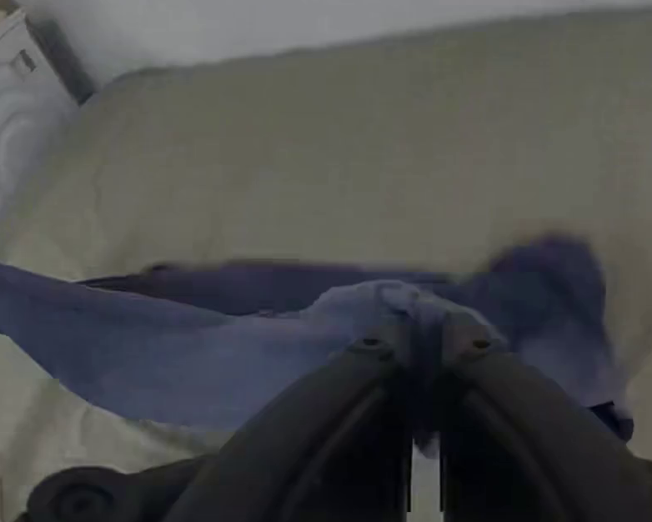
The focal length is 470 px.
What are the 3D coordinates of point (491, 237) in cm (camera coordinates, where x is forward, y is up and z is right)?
(51.8, 2.2, 18.6)

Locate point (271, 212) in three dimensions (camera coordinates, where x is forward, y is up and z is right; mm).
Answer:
(694, 68, -80)

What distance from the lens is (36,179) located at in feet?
3.649

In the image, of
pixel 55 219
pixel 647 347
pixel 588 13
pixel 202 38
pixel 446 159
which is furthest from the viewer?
pixel 202 38

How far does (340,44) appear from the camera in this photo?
985 millimetres

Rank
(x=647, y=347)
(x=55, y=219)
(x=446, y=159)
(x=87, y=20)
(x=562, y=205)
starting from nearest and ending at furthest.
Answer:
(x=647, y=347)
(x=562, y=205)
(x=446, y=159)
(x=55, y=219)
(x=87, y=20)

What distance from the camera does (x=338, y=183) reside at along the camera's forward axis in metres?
0.676

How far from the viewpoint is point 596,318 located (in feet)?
1.329

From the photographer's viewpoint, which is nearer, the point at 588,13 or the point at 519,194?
the point at 519,194

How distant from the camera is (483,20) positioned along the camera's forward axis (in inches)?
32.81

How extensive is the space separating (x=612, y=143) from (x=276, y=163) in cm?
51.3

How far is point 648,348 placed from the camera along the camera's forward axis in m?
0.372

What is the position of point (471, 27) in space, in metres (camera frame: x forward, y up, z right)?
(0.827, 0.461, 0.284)

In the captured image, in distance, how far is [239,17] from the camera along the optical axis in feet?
3.514

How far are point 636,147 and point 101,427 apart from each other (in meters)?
0.778

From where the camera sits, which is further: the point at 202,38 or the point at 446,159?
the point at 202,38

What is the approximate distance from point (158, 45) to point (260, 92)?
21.14 inches

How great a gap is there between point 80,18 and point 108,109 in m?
0.385

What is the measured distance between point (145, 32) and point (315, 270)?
3.457 feet

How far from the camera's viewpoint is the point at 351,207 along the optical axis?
63.8cm

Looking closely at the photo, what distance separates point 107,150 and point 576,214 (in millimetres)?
1000

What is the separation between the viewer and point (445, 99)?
0.704 metres
